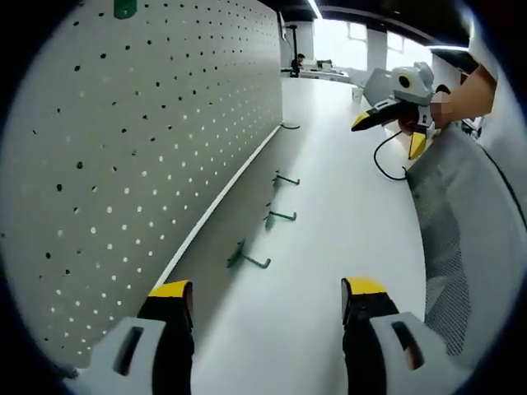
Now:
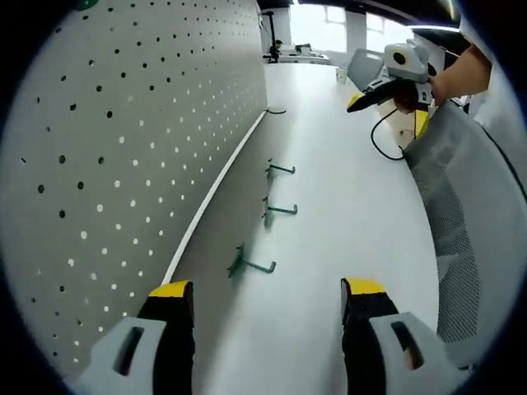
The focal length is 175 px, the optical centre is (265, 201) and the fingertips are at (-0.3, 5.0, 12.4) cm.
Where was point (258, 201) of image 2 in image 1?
[262, 205]
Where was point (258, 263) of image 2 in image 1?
[255, 259]
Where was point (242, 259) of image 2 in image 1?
[241, 253]
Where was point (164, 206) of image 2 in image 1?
[167, 214]
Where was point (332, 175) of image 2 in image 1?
[333, 189]
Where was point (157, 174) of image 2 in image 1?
[164, 184]
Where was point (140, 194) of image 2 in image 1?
[146, 201]
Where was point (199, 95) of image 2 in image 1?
[219, 107]
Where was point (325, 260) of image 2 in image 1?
[318, 263]
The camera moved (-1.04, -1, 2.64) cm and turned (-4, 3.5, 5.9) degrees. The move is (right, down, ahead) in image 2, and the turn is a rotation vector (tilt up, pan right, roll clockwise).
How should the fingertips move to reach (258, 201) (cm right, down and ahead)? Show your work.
Same point in image 1: (262, 205)
Lens distortion: small
With the camera's turn undone = (262, 205) rotated by (4, -3.5, -5.9) degrees = (251, 194)
Parallax in x = 251 - 258 = -7 px, too small to triangulate
Depth ≈ 24.4 cm
Right of the camera = (x - centre x) * depth / focal length = (258 - 265) * 24.4 / 175 = -1.0 cm
Down from the camera = (y - centre y) * depth / focal length = (201 - 201) * 24.4 / 175 = 0.0 cm
Offset = (right, down, depth) - fingertips = (-1.0, 0.0, 24.4) - (-0.3, 5.0, 12.4) = (-0.7, -5.0, 12.0) cm
Between the fingers? no
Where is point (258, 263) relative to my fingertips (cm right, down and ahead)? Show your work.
Same point in image 1: (255, 259)
Lens distortion: small
With the camera's turn undone = (255, 259) rotated by (4, -3.5, -5.9) degrees = (250, 247)
Parallax in y = 247 - 263 = -16 px
Pixels from centre = 247 - 201 = 46 px
Depth = (focal length * move down - pixels from centre * move ahead) / parallax = (175 * (-1) - 46 * 2.64) / (-16) = (-175 - 121.44) / (-16) = -296.44 / (-16) = 18.5 cm
Right of the camera ≈ -0.8 cm
Down from the camera ≈ 7.0 cm
Offset = (right, down, depth) - fingertips = (-0.8, 7.0, 18.5) - (-0.3, 5.0, 12.4) = (-0.5, 2.0, 6.1) cm
Between the fingers? no
